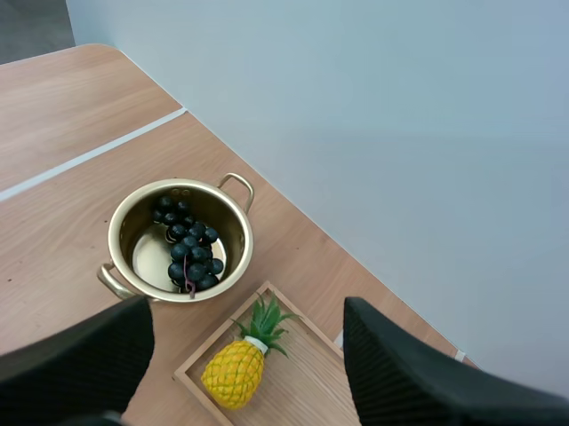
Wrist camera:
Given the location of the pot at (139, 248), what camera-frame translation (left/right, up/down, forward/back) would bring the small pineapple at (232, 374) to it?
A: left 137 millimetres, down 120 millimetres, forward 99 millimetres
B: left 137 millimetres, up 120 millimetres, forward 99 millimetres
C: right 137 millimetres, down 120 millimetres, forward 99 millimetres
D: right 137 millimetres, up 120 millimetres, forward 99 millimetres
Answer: B
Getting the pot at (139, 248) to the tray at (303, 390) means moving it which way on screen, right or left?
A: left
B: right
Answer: B
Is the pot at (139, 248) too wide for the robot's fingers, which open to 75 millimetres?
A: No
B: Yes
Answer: B
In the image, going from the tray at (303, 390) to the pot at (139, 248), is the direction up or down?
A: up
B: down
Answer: A
